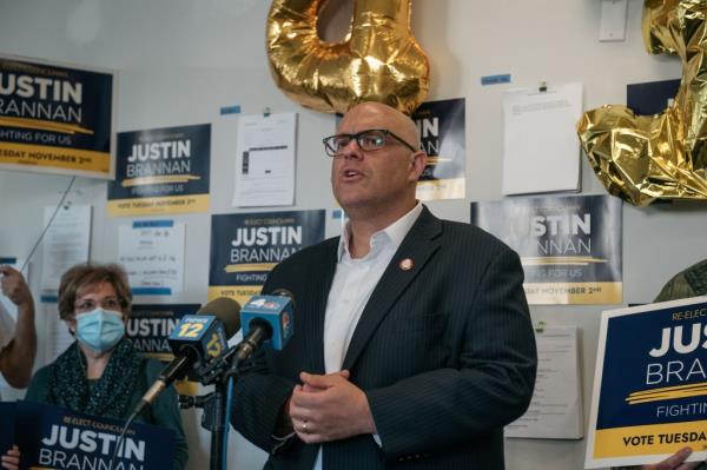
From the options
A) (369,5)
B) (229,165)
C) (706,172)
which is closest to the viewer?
(706,172)

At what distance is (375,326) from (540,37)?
1.16 meters

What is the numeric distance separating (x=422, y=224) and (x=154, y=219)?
4.78 ft

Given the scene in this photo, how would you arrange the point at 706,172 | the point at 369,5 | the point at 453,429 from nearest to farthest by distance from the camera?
the point at 453,429, the point at 706,172, the point at 369,5

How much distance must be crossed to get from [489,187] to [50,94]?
1589 mm

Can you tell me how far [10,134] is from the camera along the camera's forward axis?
293 cm

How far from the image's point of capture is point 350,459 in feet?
5.59

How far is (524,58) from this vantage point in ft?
8.15

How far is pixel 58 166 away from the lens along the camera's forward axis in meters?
2.99

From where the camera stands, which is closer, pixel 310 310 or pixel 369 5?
pixel 310 310

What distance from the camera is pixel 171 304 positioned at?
301 cm

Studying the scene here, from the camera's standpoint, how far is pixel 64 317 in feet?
9.11

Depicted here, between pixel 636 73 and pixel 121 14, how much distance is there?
76.0 inches

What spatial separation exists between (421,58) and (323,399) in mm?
1222

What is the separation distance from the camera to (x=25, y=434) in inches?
91.5

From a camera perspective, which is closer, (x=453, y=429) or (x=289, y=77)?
(x=453, y=429)

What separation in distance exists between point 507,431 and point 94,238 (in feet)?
5.66

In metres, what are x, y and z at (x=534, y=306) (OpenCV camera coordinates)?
(0.51, 0.20, 2.40)

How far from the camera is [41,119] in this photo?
298cm

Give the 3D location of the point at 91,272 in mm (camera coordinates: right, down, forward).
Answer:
(-860, 124, 2793)

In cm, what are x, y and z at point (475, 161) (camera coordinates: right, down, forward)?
(36, -22, 252)

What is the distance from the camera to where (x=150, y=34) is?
3.17m

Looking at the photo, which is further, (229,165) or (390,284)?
(229,165)
